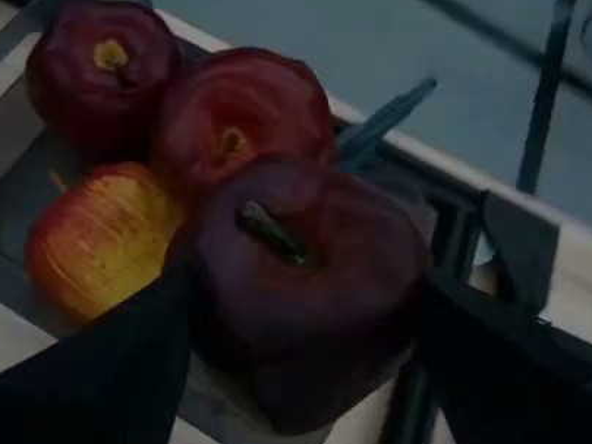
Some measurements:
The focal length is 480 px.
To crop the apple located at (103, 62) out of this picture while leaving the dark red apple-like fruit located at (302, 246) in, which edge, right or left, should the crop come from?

Left.

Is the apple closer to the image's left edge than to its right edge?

Yes.

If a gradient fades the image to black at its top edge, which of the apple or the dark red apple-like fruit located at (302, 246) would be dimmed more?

The apple.

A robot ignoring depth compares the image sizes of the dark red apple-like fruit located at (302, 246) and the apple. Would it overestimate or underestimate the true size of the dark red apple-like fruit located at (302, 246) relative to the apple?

Overestimate.

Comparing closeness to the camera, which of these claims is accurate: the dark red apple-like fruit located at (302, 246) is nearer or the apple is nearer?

The dark red apple-like fruit is nearer.

